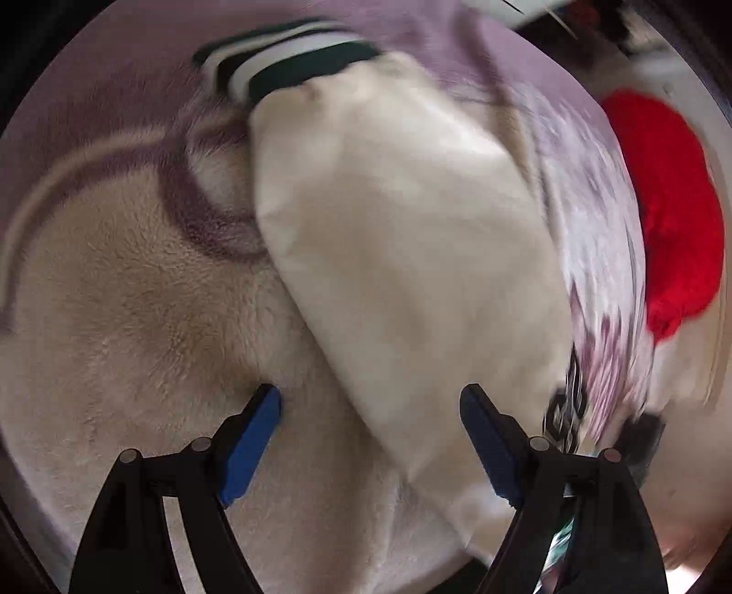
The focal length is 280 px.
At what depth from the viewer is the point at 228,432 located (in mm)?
77

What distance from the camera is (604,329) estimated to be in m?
0.23

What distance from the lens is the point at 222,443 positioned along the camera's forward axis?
0.234 feet

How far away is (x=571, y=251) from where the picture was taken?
182 mm

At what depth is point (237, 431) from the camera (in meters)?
0.08

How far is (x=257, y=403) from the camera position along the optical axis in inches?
3.83

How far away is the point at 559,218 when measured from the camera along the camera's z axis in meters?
0.18
